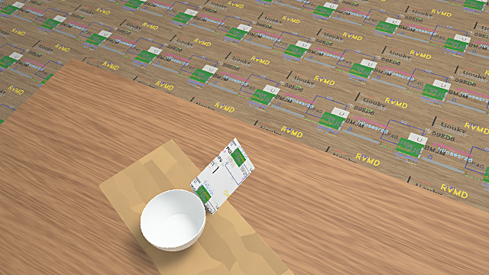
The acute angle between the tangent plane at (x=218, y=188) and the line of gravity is 30 degrees.
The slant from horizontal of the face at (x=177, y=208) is 56 degrees.
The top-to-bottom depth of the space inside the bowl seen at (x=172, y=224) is 0.061 meters.
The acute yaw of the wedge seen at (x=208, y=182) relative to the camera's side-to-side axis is 51 degrees.
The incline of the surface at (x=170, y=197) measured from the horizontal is 74 degrees.
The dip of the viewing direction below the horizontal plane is 51 degrees.
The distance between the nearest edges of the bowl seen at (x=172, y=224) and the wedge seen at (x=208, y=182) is 0.007 meters.
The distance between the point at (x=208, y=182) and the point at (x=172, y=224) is 0.127 meters.
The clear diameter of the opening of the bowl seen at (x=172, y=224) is 0.139 meters.
